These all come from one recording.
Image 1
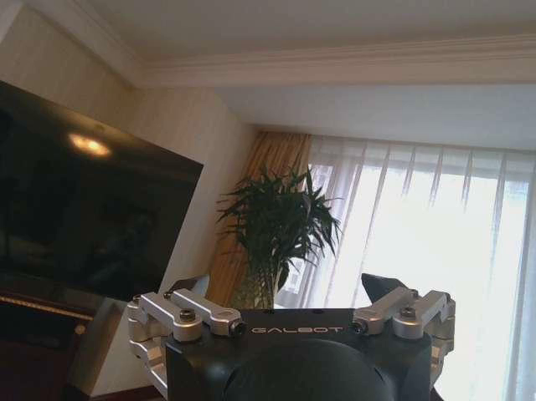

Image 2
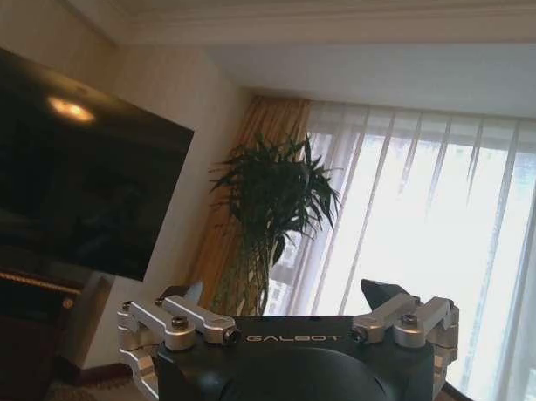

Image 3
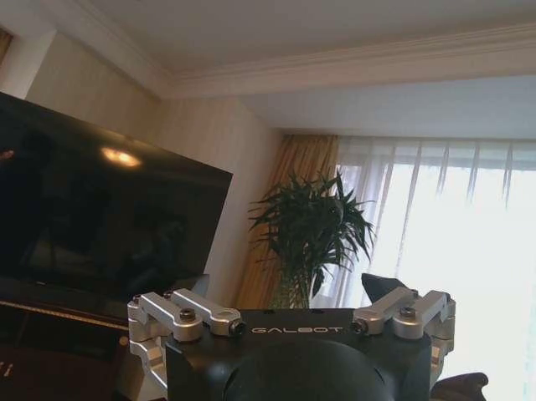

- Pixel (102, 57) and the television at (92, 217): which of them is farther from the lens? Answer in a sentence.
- From the camera's viewpoint, the farther of pixel (102, 57) and the television at (92, 217) is pixel (102, 57).
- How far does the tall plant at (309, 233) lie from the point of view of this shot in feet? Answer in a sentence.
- The camera is separated from the tall plant at (309, 233) by 5.9 ft.
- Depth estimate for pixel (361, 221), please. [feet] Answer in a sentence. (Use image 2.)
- Pixel (361, 221) sits 7.9 ft from the camera.
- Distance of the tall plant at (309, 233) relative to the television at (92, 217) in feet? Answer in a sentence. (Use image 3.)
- The distance separating the television at (92, 217) and the tall plant at (309, 233) is roughly 4.0 ft.
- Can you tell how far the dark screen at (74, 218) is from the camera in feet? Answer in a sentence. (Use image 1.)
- The depth of the dark screen at (74, 218) is 5.8 ft.
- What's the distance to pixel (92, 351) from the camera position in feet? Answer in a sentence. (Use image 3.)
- The camera is separated from pixel (92, 351) by 5.4 ft.
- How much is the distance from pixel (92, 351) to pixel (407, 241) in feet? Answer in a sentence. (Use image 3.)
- The vector from pixel (92, 351) to pixel (407, 241) has a length of 6.7 ft.
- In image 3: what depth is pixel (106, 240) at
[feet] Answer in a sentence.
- The distance from the camera to pixel (106, 240) comes out to 6.0 ft.
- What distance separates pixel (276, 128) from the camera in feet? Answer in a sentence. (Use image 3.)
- The depth at pixel (276, 128) is 9.2 ft.
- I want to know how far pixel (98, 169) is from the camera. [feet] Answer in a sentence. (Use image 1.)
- The depth of pixel (98, 169) is 6.0 ft.
